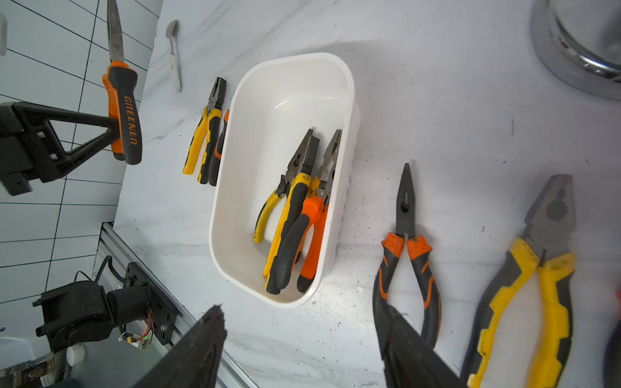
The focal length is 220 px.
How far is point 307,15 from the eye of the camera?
12.23 inches

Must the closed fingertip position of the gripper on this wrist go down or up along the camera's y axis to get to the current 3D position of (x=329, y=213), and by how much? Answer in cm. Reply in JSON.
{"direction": "up", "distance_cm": 3.4}

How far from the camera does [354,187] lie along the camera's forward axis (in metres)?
0.255

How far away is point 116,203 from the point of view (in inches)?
24.84

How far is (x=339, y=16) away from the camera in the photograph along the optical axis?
0.930 feet

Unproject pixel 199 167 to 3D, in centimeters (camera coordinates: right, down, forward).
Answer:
(-19.3, -4.6, 41.2)

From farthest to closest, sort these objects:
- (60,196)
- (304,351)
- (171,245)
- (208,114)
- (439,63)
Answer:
(60,196) → (171,245) → (208,114) → (304,351) → (439,63)

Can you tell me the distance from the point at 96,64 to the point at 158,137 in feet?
0.810

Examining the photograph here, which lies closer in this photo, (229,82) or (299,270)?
(299,270)

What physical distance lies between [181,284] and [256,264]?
21.4 cm

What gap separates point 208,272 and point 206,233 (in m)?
0.062

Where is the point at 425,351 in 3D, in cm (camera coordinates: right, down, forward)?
(4.0, 4.7, 7.0)

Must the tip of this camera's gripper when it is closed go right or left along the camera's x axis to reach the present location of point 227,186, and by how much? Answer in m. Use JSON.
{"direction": "left", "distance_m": 0.097}

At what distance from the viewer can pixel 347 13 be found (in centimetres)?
27.8

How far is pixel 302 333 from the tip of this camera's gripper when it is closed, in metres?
0.212

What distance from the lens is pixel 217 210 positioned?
27.9 centimetres

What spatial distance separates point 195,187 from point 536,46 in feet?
1.556

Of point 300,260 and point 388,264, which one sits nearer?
point 388,264

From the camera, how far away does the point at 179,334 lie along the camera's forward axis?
408 millimetres

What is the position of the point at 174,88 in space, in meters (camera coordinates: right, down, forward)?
(-0.277, -0.216, 0.476)

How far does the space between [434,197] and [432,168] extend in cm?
2.6

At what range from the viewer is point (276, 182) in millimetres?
312

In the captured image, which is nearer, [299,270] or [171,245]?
[299,270]

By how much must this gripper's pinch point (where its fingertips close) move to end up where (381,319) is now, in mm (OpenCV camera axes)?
(35, 1, 1)

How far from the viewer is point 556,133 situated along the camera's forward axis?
17.4cm

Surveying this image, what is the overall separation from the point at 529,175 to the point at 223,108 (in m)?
0.410

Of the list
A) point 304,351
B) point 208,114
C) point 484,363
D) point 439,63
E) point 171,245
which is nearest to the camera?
point 484,363
